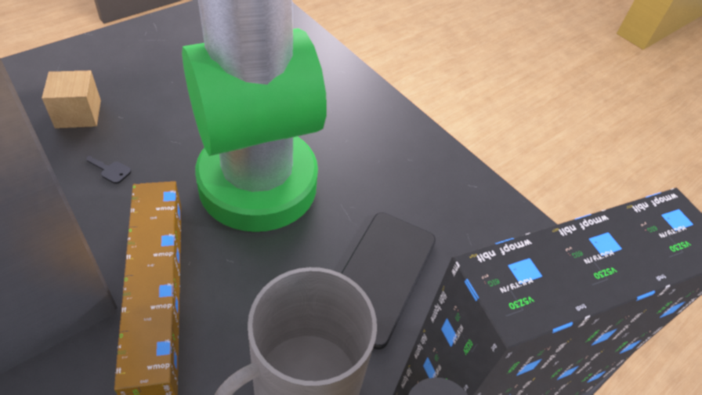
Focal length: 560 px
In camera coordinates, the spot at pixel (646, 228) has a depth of 33 centimeters.
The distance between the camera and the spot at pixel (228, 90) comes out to 45 centimeters.
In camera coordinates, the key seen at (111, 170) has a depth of 59 centimeters.
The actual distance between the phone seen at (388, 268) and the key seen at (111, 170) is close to 31 centimeters.
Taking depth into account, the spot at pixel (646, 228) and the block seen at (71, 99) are 56 centimeters apart.
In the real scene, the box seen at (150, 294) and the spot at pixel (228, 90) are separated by 18 centimeters, point to point.
